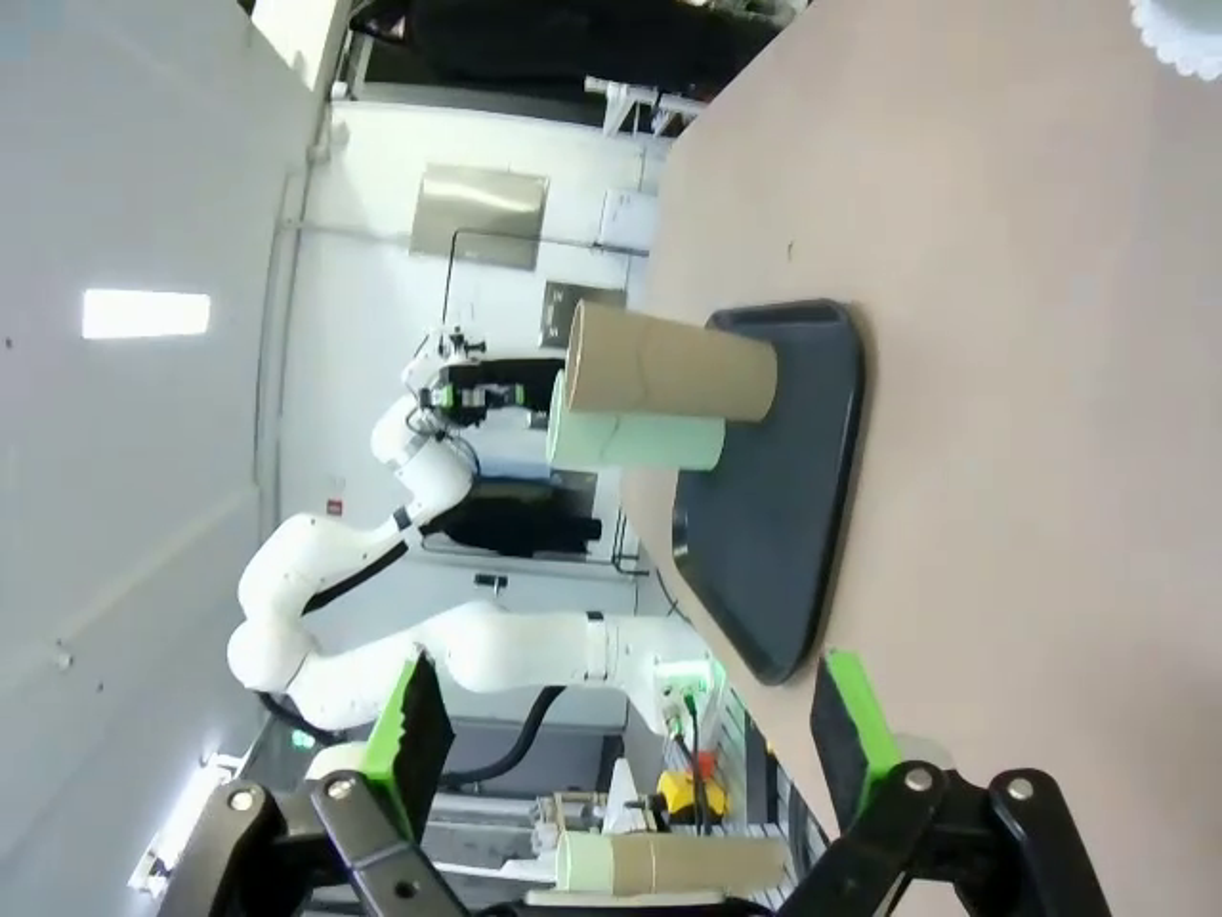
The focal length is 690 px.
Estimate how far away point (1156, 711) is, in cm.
16.9
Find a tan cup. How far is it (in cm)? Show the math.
Location: (634, 362)
Edges: (669, 414), (674, 324)
Size in pixels = √((674 − 669)² + (414 − 324)²) = 90 px
Actual size ≈ 6.8 cm
Depth = focal length × actual size / size in pixels = 690 × 6.8 / 90 = 52.1 cm
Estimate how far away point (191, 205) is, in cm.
248.6
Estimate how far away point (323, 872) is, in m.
0.092
